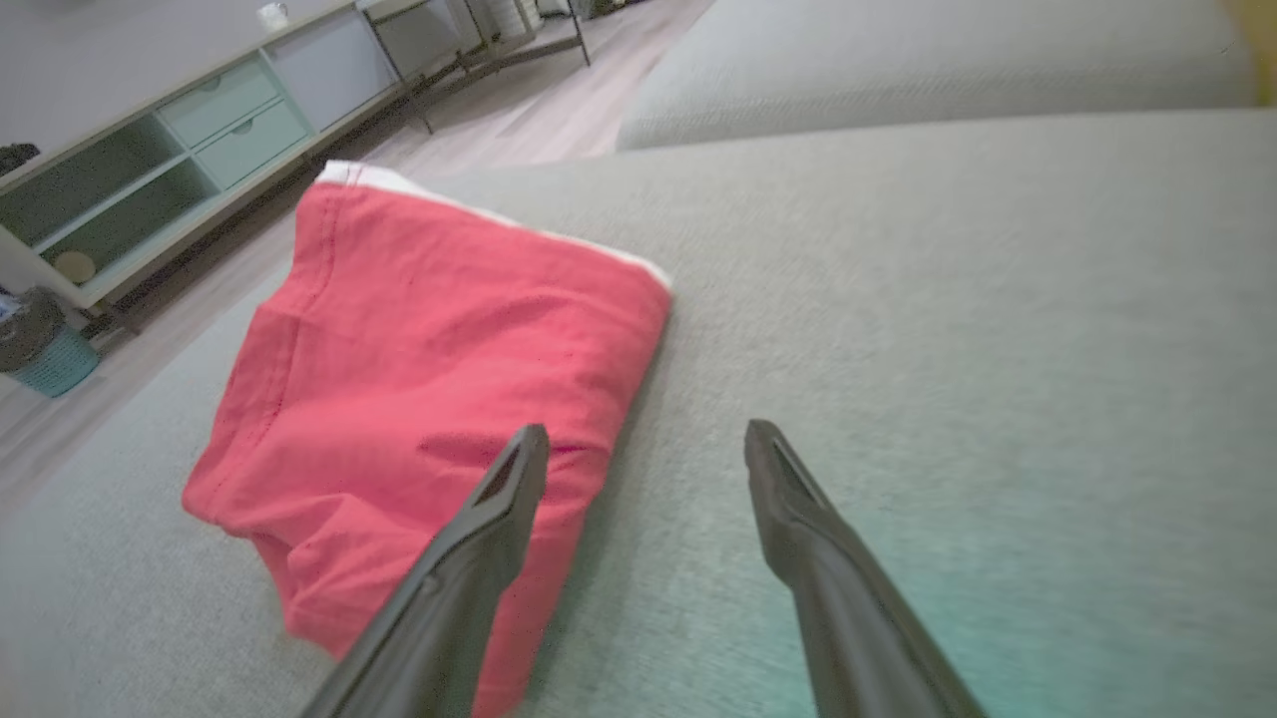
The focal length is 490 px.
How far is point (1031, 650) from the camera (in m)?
0.102
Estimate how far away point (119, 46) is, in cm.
156.2
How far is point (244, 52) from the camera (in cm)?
161.3
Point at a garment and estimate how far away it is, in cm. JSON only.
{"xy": [454, 327], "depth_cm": 16.2}
